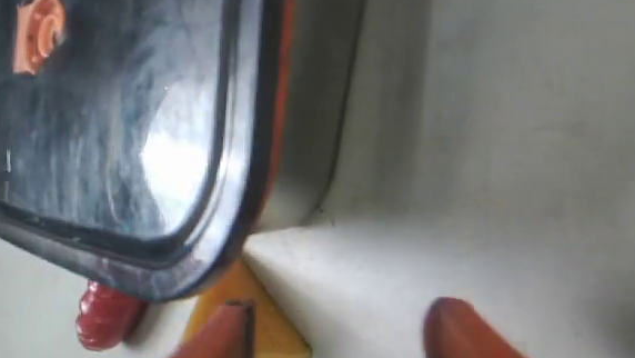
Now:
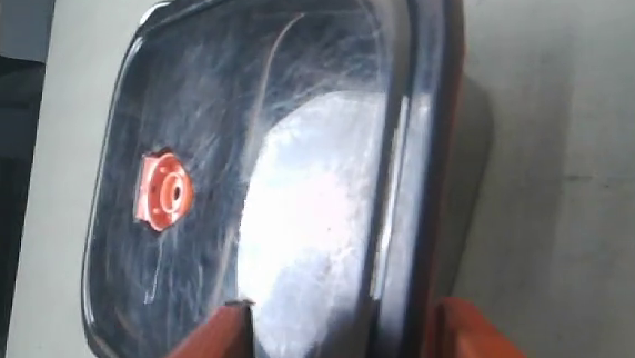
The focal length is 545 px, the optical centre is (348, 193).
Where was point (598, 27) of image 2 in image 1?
out of view
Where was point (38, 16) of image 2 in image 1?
out of view
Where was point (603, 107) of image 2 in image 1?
out of view
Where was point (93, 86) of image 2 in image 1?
out of view
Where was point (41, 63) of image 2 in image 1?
out of view
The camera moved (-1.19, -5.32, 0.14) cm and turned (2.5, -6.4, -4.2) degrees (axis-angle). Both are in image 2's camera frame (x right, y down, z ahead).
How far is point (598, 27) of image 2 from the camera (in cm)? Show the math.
Same point in image 1: out of view, so can't triangulate
Depth ≈ 16.5 cm
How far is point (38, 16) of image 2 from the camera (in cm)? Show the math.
Same point in image 1: out of view, so can't triangulate
Depth ≈ 146.4 cm
